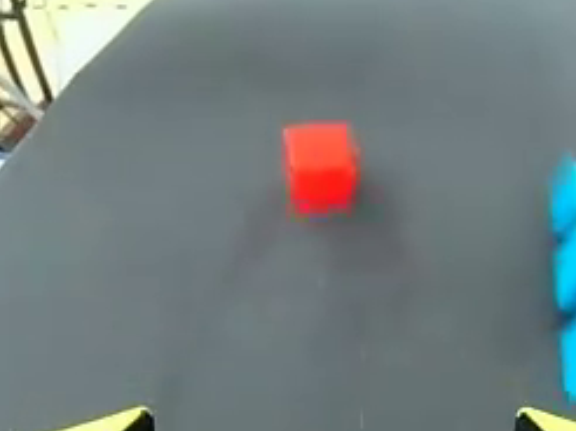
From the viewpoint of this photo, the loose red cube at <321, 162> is 0.228 metres away.
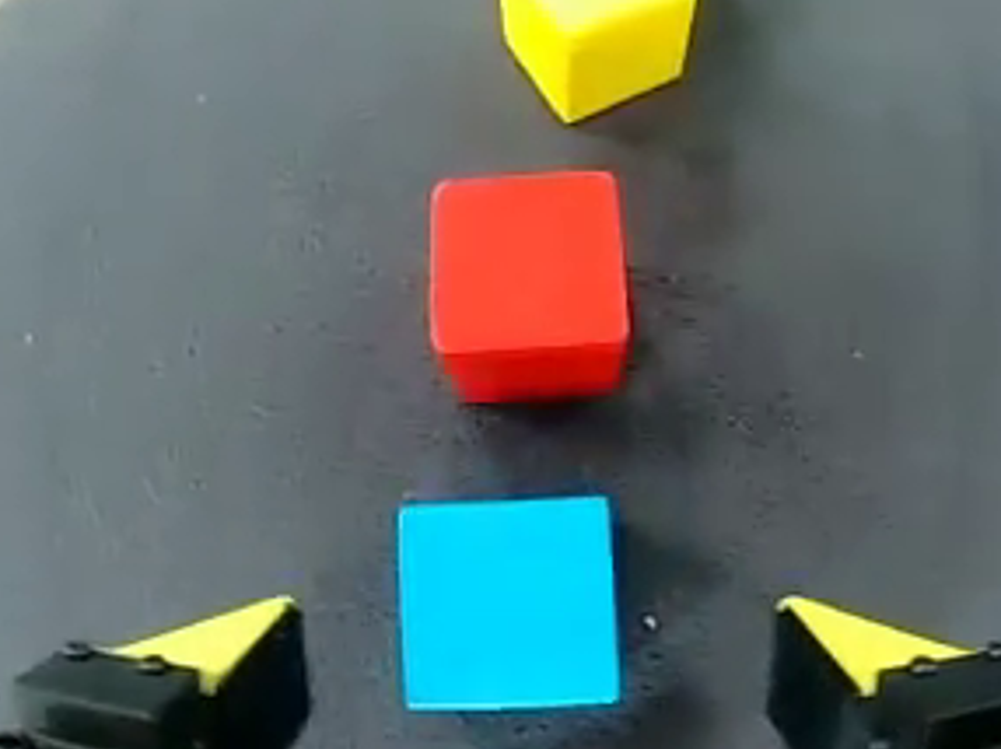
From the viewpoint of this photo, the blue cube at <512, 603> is 0.097 metres away.
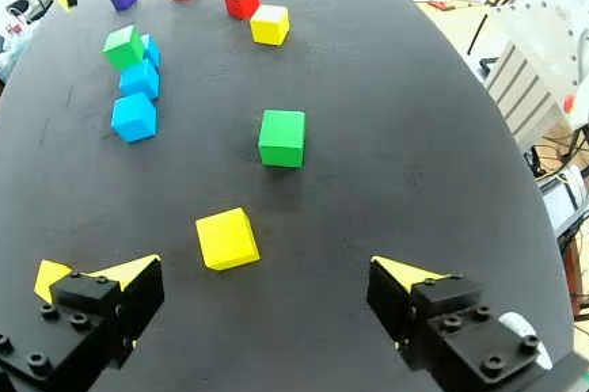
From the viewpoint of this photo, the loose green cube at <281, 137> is 0.193 metres away.
